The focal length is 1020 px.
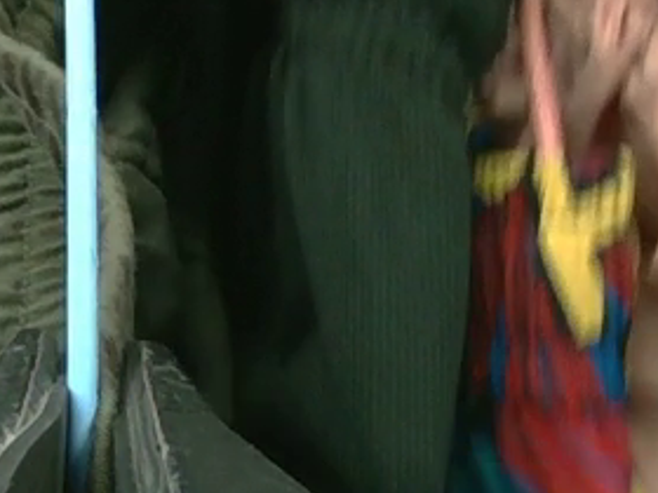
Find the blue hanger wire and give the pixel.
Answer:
[78, 29]

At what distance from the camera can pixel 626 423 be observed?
0.573ft

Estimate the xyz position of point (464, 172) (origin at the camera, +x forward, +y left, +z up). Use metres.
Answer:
(0.157, -0.019, 0.011)

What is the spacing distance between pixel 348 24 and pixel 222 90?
0.030 meters

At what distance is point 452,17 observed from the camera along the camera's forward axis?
0.160 meters

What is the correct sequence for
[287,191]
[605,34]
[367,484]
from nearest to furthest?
1. [367,484]
2. [287,191]
3. [605,34]

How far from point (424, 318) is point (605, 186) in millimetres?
46

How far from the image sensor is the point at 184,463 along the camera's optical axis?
0.306ft

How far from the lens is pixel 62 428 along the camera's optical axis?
10.9 centimetres

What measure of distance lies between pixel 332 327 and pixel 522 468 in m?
0.045

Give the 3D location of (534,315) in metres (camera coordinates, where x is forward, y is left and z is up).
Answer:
(0.174, -0.032, -0.011)

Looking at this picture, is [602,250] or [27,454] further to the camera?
[602,250]

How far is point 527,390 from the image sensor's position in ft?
0.574

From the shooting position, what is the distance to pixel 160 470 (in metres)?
0.092

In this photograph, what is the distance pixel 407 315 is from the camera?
0.482 feet

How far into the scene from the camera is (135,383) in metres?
0.119

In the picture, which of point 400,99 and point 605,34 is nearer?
point 400,99
